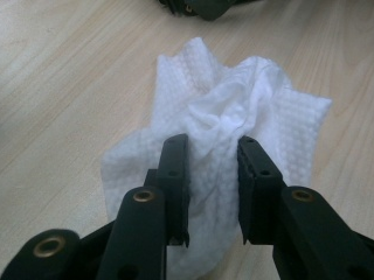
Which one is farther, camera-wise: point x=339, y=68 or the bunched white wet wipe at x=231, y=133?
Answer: point x=339, y=68
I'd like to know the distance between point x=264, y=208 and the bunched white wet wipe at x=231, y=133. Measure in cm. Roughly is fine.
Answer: around 4 centimetres
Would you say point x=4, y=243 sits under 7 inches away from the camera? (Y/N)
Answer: Y
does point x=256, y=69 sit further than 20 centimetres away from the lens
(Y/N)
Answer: N
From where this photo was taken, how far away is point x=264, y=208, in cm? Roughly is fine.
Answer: around 7 centimetres
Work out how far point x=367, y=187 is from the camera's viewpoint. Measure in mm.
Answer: around 124 millimetres
